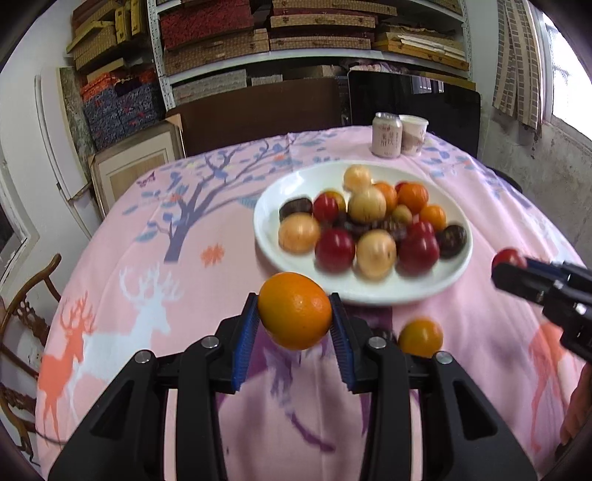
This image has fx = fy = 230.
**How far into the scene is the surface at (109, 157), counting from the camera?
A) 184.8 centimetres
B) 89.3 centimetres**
B

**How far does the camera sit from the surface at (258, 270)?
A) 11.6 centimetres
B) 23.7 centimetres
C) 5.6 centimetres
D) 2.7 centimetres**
B

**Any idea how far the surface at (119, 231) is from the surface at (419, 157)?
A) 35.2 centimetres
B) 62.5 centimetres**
B

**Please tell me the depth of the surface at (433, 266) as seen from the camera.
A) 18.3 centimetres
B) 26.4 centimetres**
A

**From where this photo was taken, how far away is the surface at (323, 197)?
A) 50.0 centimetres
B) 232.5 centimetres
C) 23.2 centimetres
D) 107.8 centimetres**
C

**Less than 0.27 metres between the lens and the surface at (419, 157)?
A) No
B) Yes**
A

